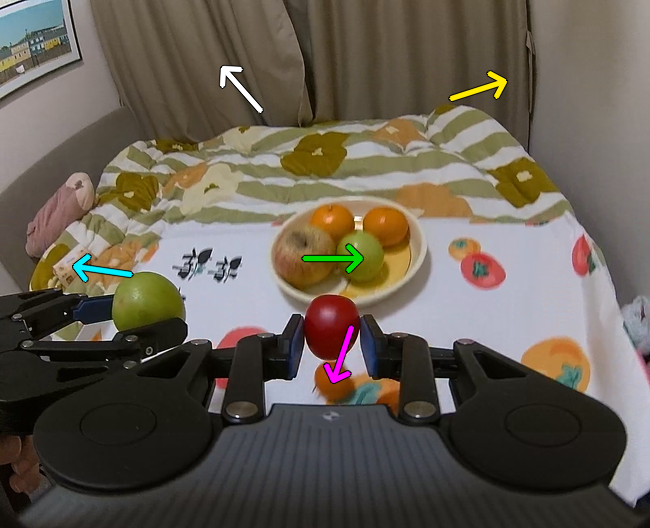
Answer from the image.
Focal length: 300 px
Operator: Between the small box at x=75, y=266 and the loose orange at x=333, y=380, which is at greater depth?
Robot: the small box
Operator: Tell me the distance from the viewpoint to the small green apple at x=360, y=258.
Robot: 332 millimetres
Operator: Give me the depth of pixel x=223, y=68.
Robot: 1191 millimetres
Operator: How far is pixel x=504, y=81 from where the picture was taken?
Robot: 1055 millimetres
